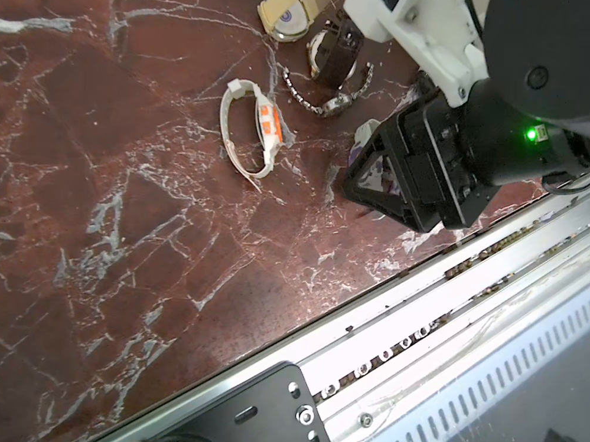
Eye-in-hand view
**I'd like to know the distance between the point at (447, 273) and the point at (508, 399). Give it in centimetres.**
12

**I'd like to know the distance between the point at (72, 62) and the point at (97, 300). Give it in centimetres.**
15

**I'd like to know the distance between the point at (289, 356) and the point at (91, 126). Give it in centimetres.**
20

**What's the range from the camera to the point at (97, 300)? Give it in centimetres.**
27

**How far is the point at (289, 356) from where the picture was taken? Give it in centimetres.**
29

